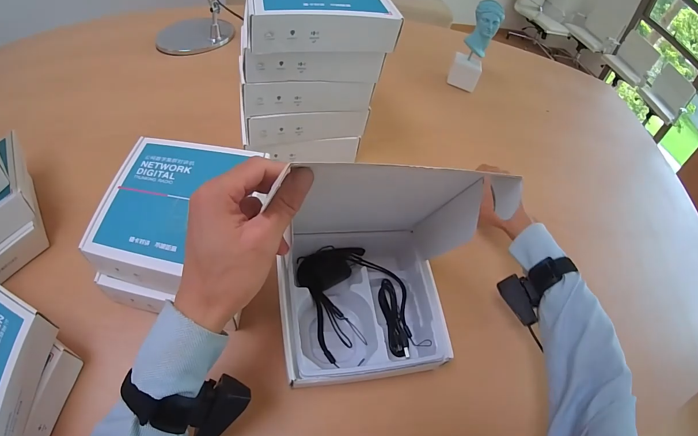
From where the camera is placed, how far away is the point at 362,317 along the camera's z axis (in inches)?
15.75

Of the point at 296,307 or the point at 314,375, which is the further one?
the point at 296,307

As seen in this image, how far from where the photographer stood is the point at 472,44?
0.704 m

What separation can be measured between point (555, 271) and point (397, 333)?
0.206 meters

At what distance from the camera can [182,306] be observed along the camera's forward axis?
0.712 ft

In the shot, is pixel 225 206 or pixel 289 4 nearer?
pixel 225 206

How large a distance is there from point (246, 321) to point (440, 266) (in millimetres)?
261

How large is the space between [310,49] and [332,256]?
0.253 m

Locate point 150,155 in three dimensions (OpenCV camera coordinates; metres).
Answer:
(-0.238, -0.078, 0.375)

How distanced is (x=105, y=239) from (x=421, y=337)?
1.213 feet

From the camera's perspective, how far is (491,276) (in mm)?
476

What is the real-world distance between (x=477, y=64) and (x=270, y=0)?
571 millimetres

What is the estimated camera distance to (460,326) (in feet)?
1.369

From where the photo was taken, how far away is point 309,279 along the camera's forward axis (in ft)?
1.411

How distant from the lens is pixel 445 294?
446 millimetres

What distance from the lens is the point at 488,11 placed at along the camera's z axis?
0.616 m

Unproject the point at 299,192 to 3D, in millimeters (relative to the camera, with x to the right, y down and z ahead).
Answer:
(-35, -18, 246)

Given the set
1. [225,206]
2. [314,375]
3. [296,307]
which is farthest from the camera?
[296,307]

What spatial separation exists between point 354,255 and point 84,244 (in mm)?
319

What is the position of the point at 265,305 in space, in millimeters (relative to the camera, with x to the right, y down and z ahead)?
(-95, 100, 391)

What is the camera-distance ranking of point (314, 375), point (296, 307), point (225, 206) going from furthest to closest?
point (296, 307) → point (314, 375) → point (225, 206)

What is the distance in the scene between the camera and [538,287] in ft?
1.273
